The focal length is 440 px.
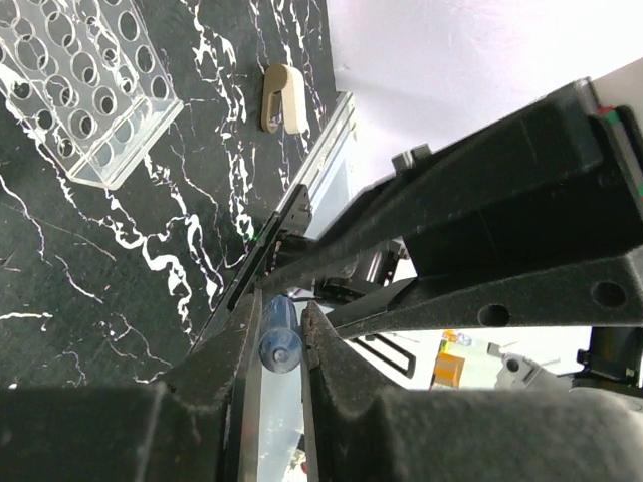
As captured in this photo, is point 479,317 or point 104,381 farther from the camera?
point 104,381

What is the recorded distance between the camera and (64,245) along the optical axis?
24.6cm

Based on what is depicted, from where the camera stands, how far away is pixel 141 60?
0.271 m

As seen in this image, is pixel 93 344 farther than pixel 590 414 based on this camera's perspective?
Yes

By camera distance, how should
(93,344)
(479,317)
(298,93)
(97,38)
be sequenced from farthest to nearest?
(298,93) > (93,344) > (97,38) > (479,317)

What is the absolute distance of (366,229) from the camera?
15.8 centimetres

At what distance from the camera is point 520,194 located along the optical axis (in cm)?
15.1

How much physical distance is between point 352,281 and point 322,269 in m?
0.292

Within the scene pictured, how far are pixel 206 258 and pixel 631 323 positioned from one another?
32.9cm

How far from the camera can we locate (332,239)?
0.172 metres

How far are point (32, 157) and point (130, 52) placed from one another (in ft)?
0.303

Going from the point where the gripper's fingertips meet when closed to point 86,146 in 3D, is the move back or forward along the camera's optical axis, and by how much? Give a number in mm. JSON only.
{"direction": "forward", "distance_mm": 94}

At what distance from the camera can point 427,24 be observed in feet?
1.791

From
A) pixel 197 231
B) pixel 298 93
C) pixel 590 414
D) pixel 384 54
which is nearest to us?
pixel 590 414

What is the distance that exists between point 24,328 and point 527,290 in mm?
252

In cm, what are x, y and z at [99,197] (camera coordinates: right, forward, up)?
(-14.0, 26.4, 2.8)

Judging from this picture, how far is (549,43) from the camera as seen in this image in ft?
1.708

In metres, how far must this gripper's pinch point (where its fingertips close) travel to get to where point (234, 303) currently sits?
0.321

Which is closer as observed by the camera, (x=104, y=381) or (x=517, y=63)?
(x=104, y=381)

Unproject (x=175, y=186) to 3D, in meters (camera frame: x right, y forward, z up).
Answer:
(-0.115, 0.331, 0.043)

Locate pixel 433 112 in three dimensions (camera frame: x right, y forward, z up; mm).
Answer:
(160, 642, 185)

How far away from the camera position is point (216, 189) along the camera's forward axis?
38.6 cm

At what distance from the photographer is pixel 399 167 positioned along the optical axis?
19.9 centimetres

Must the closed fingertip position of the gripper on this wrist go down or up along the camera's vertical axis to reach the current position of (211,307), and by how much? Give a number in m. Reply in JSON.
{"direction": "down", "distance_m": 0.047}

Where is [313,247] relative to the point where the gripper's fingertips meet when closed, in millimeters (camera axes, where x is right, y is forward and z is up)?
(11, 27, 17)

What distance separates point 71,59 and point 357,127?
20.72 inches

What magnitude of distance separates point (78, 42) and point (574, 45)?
51.9cm
